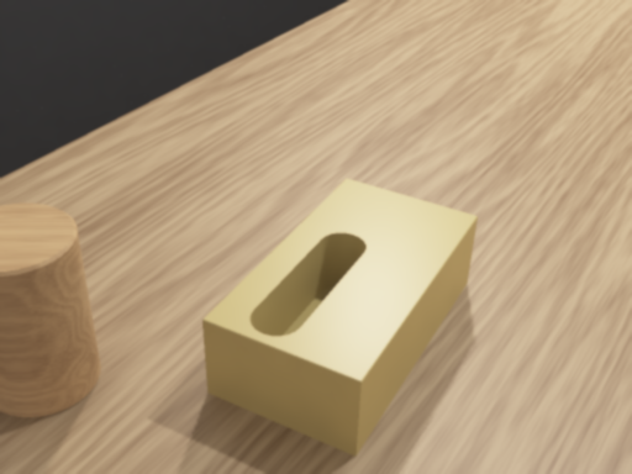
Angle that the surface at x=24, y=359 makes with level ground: 90°
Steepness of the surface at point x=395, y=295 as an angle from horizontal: 0°
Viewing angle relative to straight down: 55°
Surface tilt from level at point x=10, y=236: 0°
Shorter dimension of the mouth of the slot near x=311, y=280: 2.6 centimetres
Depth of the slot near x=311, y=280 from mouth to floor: 3.8 centimetres
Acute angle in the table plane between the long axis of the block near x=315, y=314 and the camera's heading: 28°
